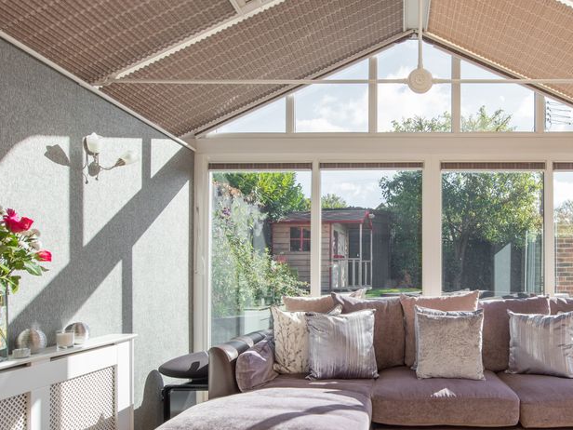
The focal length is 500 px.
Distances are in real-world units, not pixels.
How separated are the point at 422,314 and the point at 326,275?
134cm

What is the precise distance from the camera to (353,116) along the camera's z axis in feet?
14.6

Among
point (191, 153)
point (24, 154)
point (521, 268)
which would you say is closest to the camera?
point (24, 154)

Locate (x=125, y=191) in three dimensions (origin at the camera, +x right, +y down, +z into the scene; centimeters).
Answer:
(-100, -13, 359)

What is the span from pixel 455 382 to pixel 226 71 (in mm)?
2656

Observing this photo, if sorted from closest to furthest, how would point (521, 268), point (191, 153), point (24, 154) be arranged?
1. point (24, 154)
2. point (521, 268)
3. point (191, 153)

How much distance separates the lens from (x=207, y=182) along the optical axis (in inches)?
185

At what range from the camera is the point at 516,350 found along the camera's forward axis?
3.05 m

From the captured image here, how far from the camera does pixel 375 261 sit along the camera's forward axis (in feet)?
14.1

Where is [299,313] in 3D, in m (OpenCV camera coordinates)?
(0.10, 0.68, 3.43)

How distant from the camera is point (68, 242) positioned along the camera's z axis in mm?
2985

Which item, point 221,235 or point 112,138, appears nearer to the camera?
point 112,138

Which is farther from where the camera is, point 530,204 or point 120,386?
point 530,204

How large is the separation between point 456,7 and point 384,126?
43.4 inches

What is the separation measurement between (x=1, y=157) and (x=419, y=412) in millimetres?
2392

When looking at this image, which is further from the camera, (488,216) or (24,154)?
(488,216)

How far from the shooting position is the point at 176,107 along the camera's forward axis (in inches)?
159

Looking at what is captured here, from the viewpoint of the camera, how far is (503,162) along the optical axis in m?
4.09

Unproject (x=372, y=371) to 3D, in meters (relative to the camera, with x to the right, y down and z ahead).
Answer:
(0.55, 1.01, 3.11)

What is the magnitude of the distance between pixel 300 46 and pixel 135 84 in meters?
1.18

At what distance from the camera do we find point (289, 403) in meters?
2.46

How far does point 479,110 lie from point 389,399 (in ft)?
8.81

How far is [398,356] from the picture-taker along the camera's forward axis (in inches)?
132
